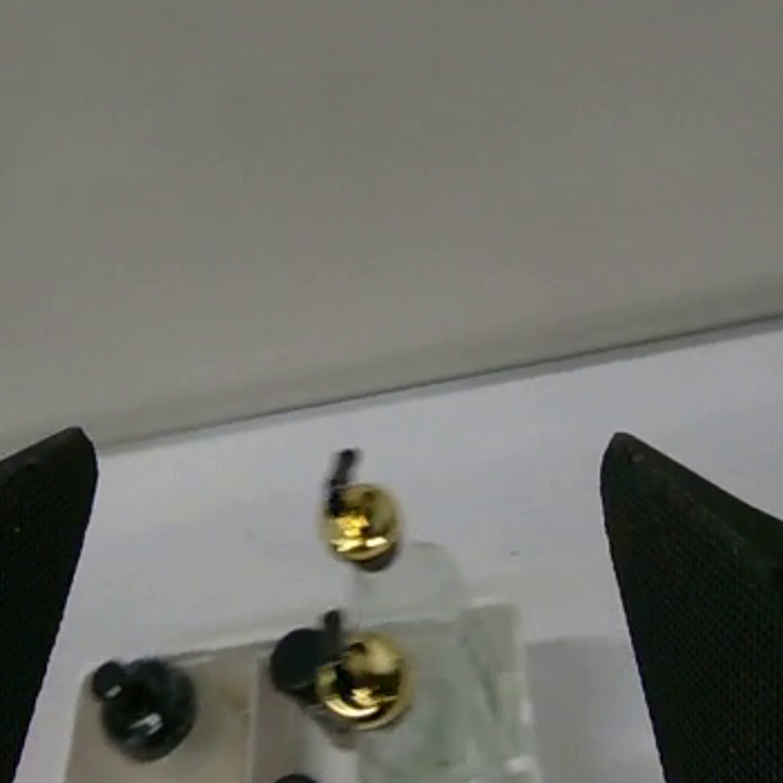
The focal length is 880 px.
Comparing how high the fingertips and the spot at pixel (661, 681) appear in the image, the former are higher.
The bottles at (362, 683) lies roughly 212 mm from the fingertips.
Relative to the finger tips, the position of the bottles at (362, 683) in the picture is lower.
